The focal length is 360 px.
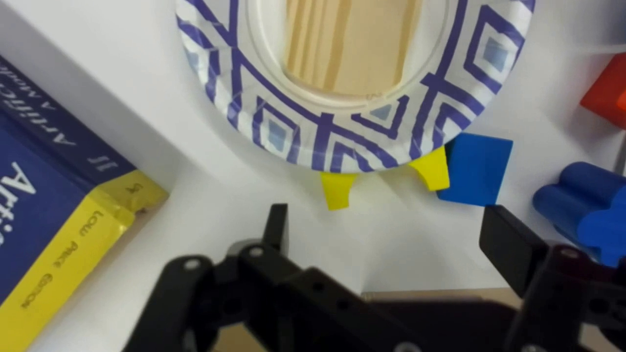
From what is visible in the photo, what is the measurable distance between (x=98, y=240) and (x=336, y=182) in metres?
0.117

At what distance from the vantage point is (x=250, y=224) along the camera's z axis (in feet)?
0.708

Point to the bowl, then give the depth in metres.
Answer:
(278, 132), 0.164 metres

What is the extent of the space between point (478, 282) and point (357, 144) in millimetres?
124

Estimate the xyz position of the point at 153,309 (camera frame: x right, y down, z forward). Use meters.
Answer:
(-0.040, 0.033, 0.089)

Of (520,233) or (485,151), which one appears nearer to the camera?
(520,233)

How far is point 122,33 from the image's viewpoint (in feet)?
0.619

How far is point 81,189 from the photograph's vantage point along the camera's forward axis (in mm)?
166

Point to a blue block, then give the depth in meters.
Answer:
[477,169], 0.183 meters

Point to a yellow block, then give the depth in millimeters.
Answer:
(337, 190), 177 millimeters

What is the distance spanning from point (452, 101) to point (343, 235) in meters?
0.099

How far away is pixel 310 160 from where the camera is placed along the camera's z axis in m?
0.166

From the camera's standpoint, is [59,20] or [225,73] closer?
[225,73]

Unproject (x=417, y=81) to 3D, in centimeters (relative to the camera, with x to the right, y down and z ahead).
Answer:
(5.2, -4.9, 18.1)

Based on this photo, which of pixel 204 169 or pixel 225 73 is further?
pixel 204 169

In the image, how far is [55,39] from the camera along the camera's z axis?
0.627 ft

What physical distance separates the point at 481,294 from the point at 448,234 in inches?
1.74

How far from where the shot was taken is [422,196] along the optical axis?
0.675 feet

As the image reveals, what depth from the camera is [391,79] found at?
0.182m

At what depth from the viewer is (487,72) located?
0.152 metres
